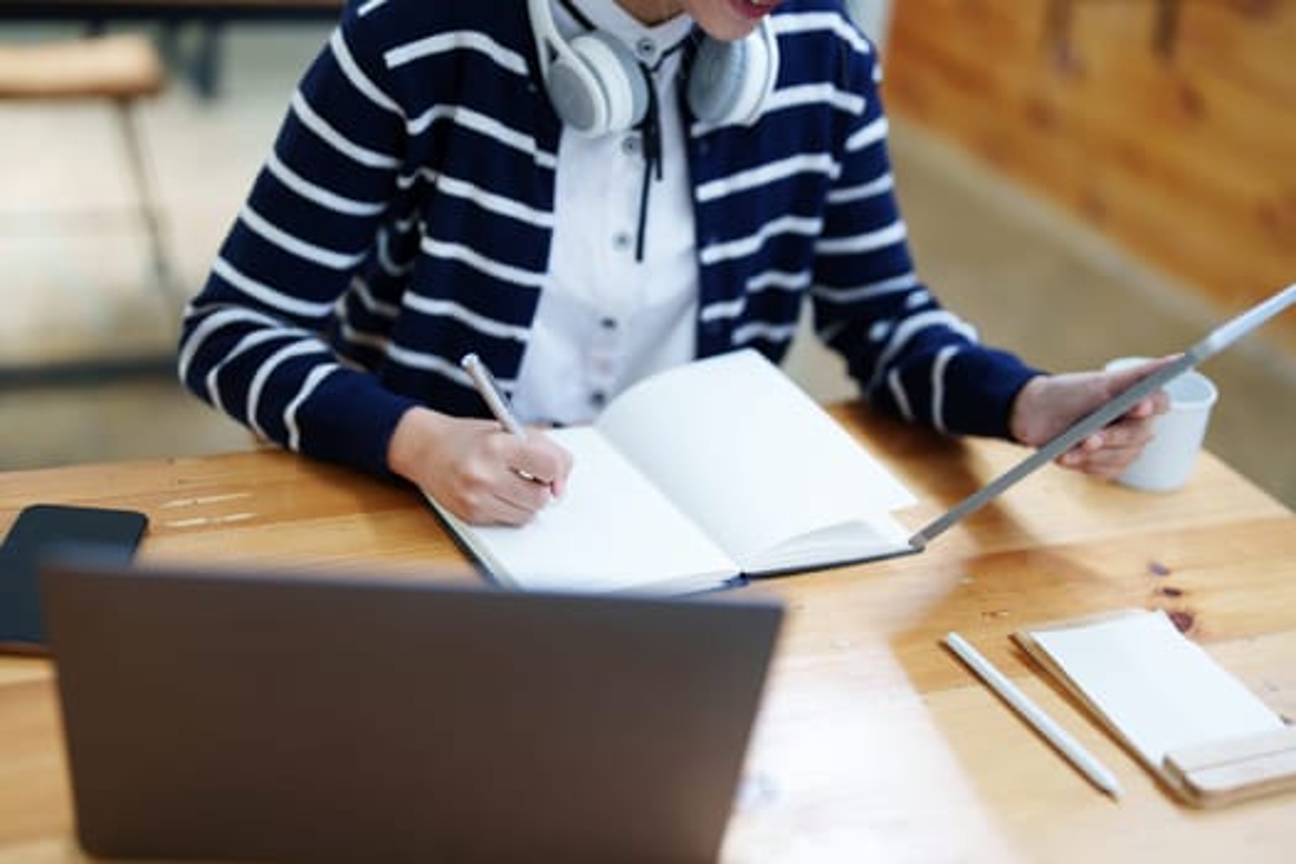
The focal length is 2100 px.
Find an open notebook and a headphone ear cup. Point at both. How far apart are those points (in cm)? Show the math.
Open notebook: pixel (699, 490), depth ≈ 129.6 cm
Headphone ear cup: pixel (734, 77), depth ≈ 138.7 cm
Gap in the image plane ≈ 27.1 cm
Depth gap = 138.7 - 129.6 = 9.1 cm
Straight-line distance = sqrt(gap in the image plane^2 + depth gap^2) = sqrt(27.1^2 + 9.1^2) = 28.6 cm
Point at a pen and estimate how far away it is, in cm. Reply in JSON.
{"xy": [1035, 717], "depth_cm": 115.6}
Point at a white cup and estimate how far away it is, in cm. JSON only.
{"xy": [1171, 433], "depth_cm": 135.9}
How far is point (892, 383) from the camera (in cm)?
145.9
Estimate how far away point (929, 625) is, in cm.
122.3
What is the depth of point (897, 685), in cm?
117.4
